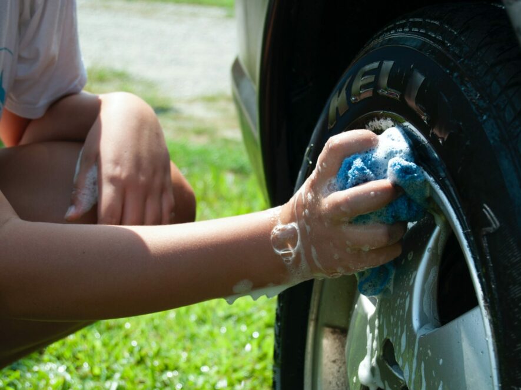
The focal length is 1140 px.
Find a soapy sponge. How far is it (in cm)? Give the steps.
Location: (397, 210)
Endpoints: (378, 293), (392, 127)
Apparent size = sqrt((392 - 378)**2 + (293 - 127)**2) = 167 px
Real size ~ 12.0 cm
Depth = focal length * real size / apparent size = 1140 * 12.0 / 167 = 81.9 cm
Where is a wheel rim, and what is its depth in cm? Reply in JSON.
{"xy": [405, 324], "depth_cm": 85.4}
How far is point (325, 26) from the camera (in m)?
1.04
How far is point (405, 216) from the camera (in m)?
0.82
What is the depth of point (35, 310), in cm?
88.4
